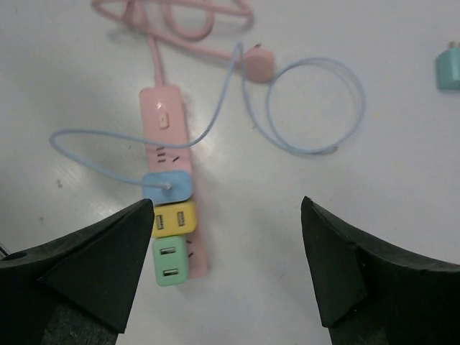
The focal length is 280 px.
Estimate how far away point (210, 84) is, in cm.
32.3
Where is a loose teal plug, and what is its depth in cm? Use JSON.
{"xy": [448, 70], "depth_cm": 34.2}
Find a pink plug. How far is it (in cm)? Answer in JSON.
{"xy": [258, 63], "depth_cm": 31.0}
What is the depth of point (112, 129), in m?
0.308
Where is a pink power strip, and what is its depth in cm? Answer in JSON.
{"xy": [166, 116], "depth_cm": 28.8}
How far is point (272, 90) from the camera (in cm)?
32.9
